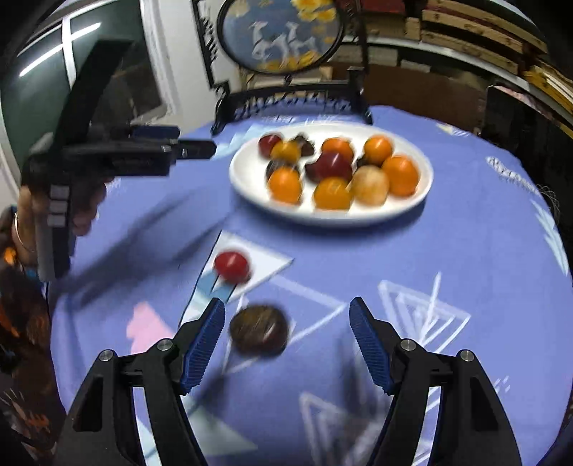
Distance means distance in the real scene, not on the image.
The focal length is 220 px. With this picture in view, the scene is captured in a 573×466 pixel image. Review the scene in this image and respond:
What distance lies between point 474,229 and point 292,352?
232 millimetres

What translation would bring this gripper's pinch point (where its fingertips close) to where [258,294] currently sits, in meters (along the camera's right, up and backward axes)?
(-0.025, -0.004, -0.045)

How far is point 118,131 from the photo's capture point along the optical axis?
146 millimetres

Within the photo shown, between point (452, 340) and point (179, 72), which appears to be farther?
point (179, 72)

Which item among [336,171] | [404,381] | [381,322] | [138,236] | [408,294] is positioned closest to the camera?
[404,381]

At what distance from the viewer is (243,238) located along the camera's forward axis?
219 millimetres

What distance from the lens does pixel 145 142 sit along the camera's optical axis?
0.114 m

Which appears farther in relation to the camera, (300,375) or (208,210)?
(208,210)

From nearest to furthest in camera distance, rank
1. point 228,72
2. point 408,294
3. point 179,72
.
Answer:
1. point 408,294
2. point 179,72
3. point 228,72

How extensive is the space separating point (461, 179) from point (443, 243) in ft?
0.531

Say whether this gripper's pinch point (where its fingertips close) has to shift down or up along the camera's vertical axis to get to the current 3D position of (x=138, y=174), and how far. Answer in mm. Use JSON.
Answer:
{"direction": "up", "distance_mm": 83}

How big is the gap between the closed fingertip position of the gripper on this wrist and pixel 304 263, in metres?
0.065

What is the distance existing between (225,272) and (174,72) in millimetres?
1474

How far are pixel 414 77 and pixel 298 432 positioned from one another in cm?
129.6

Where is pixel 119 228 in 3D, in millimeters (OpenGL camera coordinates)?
(-258, 25, -266)

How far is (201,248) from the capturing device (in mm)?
215

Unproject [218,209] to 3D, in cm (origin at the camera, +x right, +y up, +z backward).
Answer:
(-8.5, 4.2, -25.8)

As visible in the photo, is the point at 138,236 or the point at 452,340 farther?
the point at 138,236

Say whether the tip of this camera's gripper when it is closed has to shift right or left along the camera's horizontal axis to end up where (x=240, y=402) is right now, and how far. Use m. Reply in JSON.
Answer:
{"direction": "left", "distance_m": 0.033}

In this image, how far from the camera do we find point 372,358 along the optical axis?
0.080 m

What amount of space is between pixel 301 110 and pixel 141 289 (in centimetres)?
53.2

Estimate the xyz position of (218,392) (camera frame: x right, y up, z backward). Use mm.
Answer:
(-47, -101, -120)

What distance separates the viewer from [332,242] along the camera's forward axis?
0.660 ft

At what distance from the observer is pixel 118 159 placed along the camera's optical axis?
10.2cm

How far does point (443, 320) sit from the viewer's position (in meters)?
0.133

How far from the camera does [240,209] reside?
0.823ft

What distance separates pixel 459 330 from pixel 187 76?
1635 millimetres
